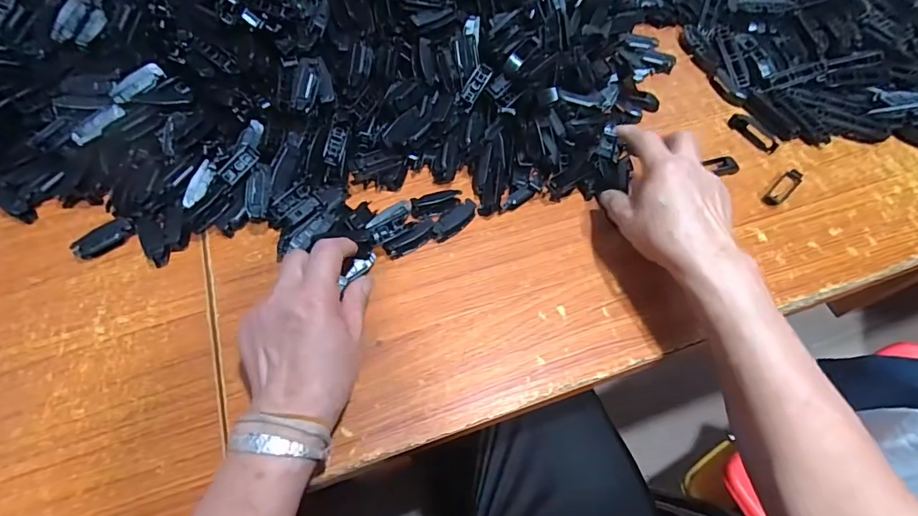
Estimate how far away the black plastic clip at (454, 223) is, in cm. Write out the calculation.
Edges: (433, 233), (475, 206)
Real size ≈ 4.7 cm
Size in pixels = √((475 - 433)² + (233 - 206)²) = 50 px
Focal length ≈ 480 px
Distance = focal length × real size / size in pixels = 480 × 4.7 / 50 = 45.1 cm
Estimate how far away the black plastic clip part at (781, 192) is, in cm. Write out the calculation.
Edges: (797, 170), (767, 205)
Real size ≈ 4.7 cm
Size in pixels = √((797 - 767)² + (205 - 170)²) = 46 px
Distance = focal length × real size / size in pixels = 480 × 4.7 / 46 = 49.0 cm
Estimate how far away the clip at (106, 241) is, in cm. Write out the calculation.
Edges: (73, 255), (133, 223)
Real size ≈ 5.9 cm
Size in pixels = √((133 - 73)² + (255 - 223)²) = 68 px
Distance = focal length × real size / size in pixels = 480 × 5.9 / 68 = 41.6 cm
